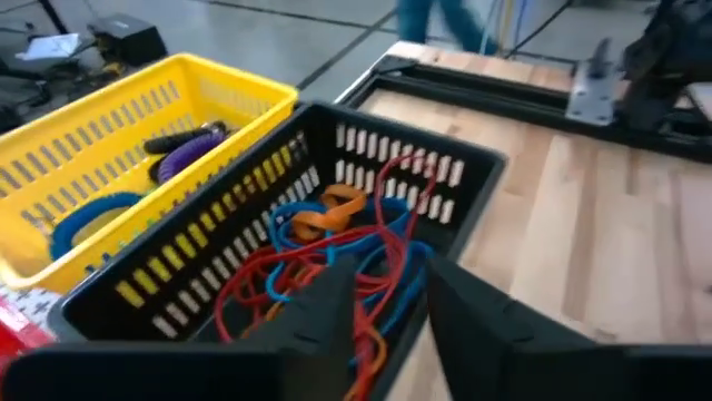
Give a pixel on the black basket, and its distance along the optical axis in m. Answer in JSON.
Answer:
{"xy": [446, 177], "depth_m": 0.186}

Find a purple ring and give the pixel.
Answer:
(183, 156)

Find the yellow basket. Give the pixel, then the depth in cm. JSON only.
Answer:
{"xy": [240, 95], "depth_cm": 24.1}

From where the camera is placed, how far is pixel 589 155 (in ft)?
1.487

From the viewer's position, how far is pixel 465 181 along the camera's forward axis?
0.591 ft

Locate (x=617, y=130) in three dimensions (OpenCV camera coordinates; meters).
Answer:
(0.332, -0.094, 0.457)

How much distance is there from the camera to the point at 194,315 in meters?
0.169

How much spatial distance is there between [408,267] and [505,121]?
1.337ft

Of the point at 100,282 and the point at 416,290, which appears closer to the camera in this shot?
the point at 100,282

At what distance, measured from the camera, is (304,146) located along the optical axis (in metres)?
0.209

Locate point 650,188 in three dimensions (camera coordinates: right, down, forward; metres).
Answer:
(0.333, -0.017, 0.408)

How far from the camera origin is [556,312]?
31.2 centimetres

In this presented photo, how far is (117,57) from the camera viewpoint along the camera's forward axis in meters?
2.657

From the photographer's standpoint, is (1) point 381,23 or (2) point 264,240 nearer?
(2) point 264,240

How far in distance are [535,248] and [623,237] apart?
9.3 cm

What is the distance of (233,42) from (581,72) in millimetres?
2961

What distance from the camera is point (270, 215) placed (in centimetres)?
19.8

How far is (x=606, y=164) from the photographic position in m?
0.441

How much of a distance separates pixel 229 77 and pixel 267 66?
101.95 inches

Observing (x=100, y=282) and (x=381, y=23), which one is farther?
(x=381, y=23)

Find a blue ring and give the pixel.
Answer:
(92,214)
